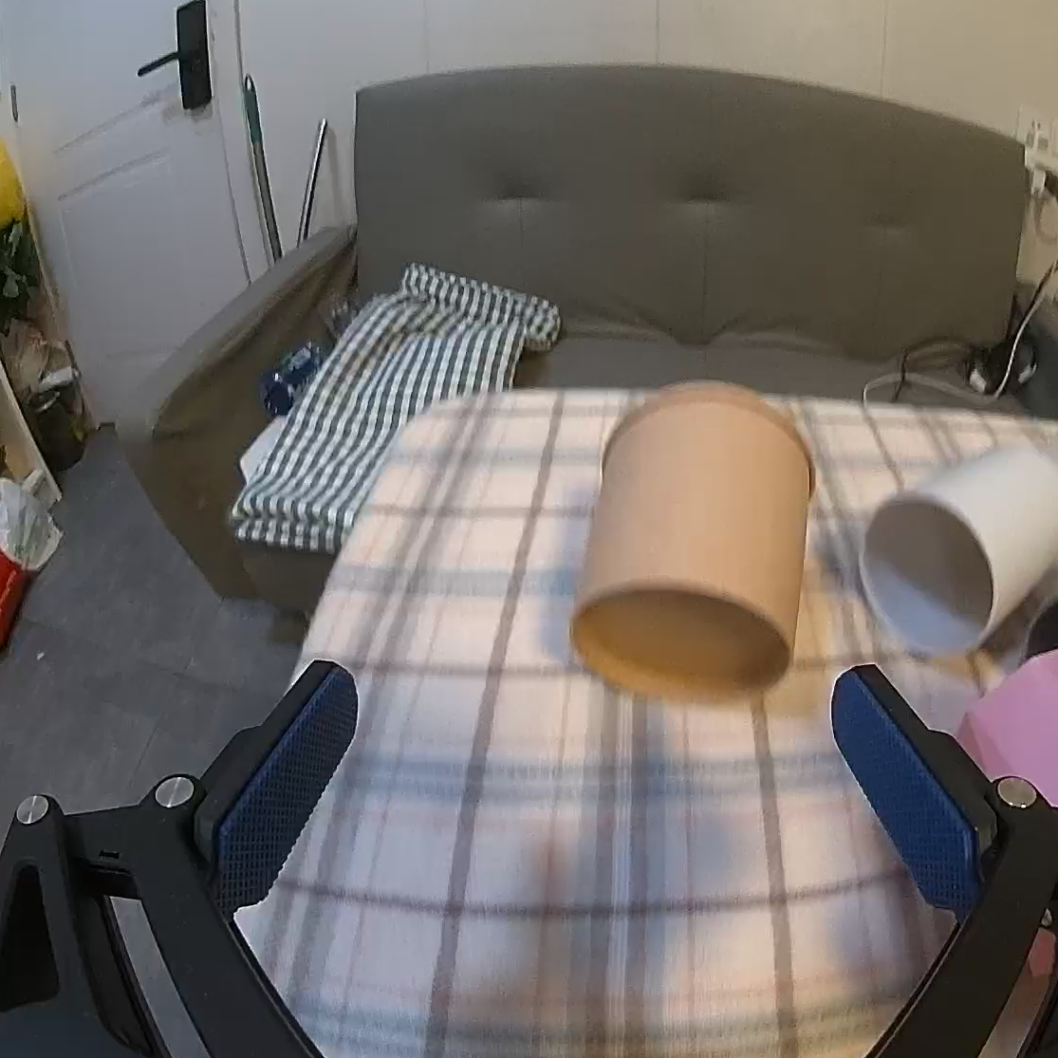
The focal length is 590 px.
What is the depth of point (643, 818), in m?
0.170
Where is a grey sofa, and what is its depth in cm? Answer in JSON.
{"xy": [691, 232], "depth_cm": 82.7}
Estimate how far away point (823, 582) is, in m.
0.251
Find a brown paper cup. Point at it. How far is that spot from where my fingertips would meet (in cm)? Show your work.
Where the fingertips would meet: pixel (589, 654), depth ≈ 13.1 cm
Brown paper cup: pixel (698, 537), depth ≈ 16.8 cm
Forward = object depth - fingertip depth = 16.8 - 13.1 = 3.7 cm
Right of the fingertips ≈ 3.2 cm
Down from the fingertips ≈ -2.4 cm
Distance = sqrt(forward^2 + right^2 + down^2) = sqrt(3.7^2 + 3.2^2 + (-2.4)^2) = 5.4 cm
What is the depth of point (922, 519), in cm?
22.2
